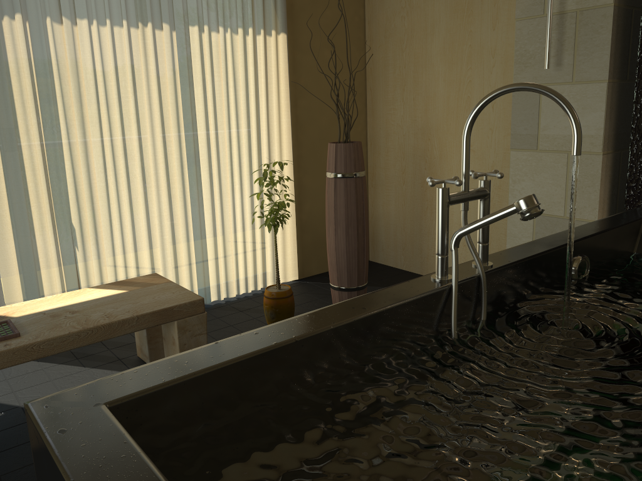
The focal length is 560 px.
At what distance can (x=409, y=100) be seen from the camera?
3690mm

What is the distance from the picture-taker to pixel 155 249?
3126 millimetres

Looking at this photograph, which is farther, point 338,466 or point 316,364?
point 316,364

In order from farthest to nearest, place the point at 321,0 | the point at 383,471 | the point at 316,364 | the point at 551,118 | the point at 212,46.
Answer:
1. the point at 321,0
2. the point at 212,46
3. the point at 551,118
4. the point at 316,364
5. the point at 383,471

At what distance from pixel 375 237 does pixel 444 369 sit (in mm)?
3058

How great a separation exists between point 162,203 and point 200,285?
562mm

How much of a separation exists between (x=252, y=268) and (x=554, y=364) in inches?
102

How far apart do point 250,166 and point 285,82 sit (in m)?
0.58

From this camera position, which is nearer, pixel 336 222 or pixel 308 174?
pixel 336 222

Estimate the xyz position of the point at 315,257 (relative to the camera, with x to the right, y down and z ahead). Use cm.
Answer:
(-4, 18, 393)

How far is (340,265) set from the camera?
3.09m

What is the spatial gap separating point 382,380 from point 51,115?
91.3 inches

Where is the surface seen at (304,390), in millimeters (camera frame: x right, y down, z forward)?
(-32, 306, 1072)

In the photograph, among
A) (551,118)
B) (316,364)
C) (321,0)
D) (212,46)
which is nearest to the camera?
(316,364)

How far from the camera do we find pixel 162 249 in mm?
3170

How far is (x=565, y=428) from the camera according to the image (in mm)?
921

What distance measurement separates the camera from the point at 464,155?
1340mm

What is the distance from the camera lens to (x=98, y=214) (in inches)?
114

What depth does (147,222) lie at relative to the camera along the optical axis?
3.09 metres

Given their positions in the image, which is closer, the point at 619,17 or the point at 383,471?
the point at 383,471

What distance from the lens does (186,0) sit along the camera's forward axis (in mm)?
3025

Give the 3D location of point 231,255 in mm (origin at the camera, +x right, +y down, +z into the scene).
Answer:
(-557, 147, 3440)

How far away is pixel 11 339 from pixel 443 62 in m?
2.75
